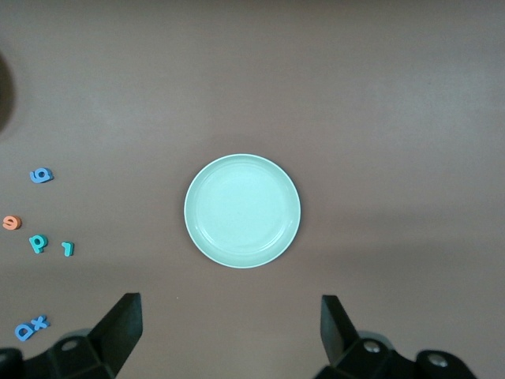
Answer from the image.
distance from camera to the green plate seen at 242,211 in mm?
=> 541 millimetres
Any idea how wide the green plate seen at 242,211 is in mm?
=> 198 millimetres
